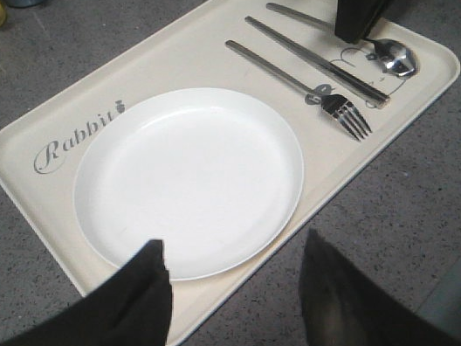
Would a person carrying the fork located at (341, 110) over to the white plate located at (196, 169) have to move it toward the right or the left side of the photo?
Left.
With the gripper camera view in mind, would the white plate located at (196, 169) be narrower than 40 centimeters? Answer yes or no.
Yes.
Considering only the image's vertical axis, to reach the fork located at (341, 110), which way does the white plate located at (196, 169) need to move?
Up.
